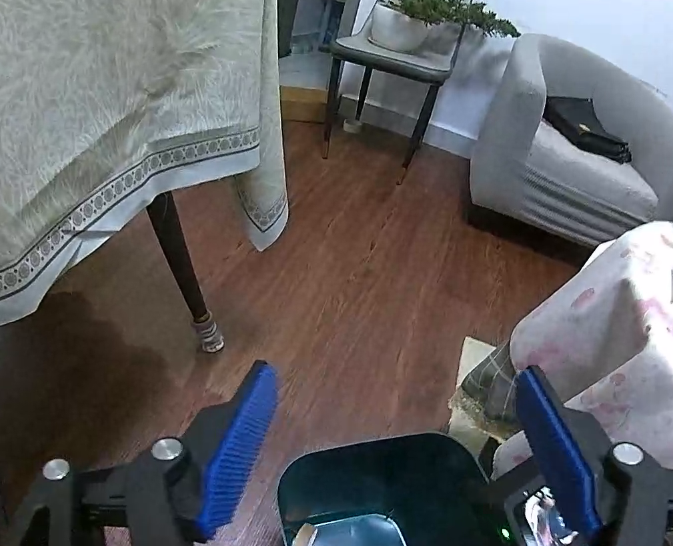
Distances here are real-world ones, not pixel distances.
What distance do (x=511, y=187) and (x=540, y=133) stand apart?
0.20 metres

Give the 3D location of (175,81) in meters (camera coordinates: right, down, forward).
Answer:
(-0.158, -0.177, 0.338)

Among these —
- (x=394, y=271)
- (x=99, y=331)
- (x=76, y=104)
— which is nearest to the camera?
(x=76, y=104)

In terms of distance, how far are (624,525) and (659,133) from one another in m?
1.51

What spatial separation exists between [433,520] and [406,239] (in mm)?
825

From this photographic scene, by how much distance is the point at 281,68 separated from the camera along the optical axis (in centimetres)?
233.6

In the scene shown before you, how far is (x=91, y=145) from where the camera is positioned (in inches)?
10.88

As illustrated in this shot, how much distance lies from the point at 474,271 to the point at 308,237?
0.47m

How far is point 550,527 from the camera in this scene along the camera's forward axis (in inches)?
6.59

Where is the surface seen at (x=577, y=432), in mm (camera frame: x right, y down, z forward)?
(56, 39, 80)

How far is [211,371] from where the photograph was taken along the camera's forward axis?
755 millimetres

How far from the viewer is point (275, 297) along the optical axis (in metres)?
0.93

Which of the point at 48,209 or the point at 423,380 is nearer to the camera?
the point at 48,209

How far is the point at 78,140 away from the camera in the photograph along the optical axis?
259mm

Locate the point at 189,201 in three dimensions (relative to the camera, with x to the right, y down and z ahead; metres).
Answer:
(-0.436, -0.206, 1.142)

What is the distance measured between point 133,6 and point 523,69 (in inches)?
41.00

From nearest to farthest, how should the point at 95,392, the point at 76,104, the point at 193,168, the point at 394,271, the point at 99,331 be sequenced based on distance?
1. the point at 76,104
2. the point at 193,168
3. the point at 95,392
4. the point at 99,331
5. the point at 394,271

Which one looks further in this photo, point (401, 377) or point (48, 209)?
point (401, 377)

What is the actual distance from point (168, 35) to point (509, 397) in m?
0.52

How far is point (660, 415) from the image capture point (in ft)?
0.70

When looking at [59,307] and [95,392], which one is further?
[59,307]

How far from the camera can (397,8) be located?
1.14m

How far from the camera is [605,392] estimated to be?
0.27 meters
